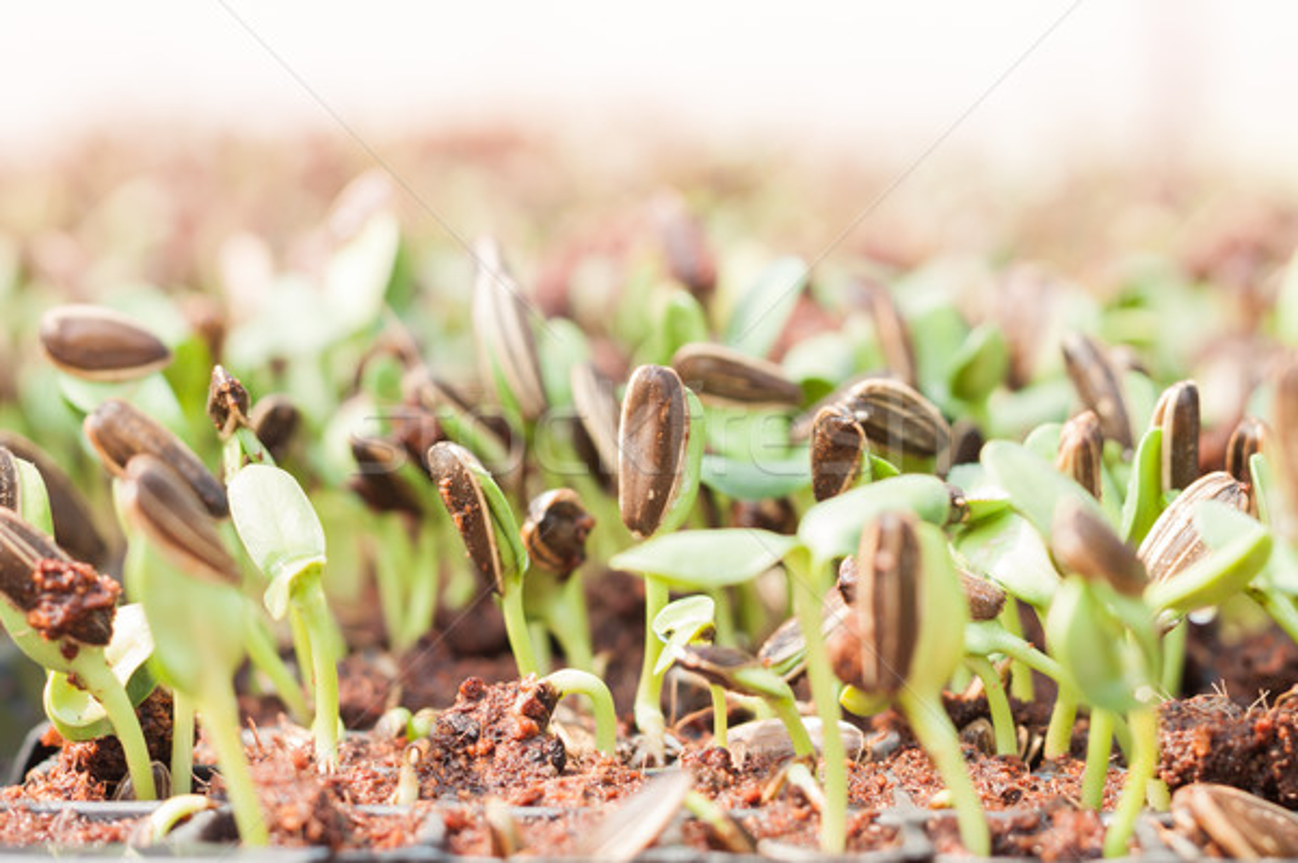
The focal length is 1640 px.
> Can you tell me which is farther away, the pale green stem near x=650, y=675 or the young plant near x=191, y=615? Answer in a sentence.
The pale green stem is farther.
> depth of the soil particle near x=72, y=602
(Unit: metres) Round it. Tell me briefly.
Estimated at 0.12 meters.
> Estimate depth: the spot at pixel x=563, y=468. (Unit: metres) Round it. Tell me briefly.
About 0.17 meters from the camera.
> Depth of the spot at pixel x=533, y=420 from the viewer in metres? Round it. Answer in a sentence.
It's 0.16 meters away.
